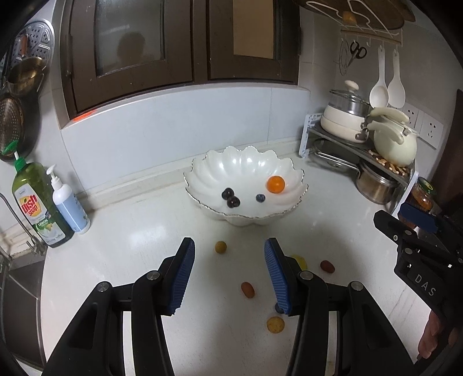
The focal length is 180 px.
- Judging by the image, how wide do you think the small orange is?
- 0.047 m
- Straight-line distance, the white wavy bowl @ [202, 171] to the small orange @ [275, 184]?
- 0.188 m
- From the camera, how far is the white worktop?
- 0.294 m
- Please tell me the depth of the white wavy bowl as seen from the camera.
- 0.456 m
